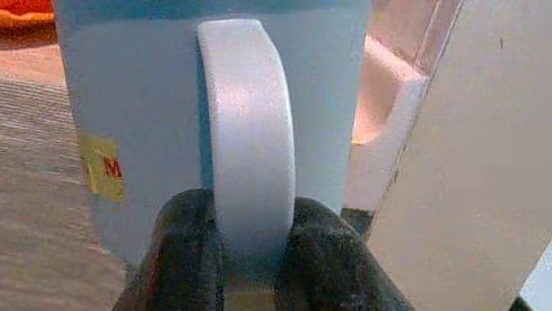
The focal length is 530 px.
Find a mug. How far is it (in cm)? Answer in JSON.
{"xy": [212, 37], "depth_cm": 9.3}
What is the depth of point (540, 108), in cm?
22.4
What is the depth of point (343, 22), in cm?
10.9
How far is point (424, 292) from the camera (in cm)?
27.6
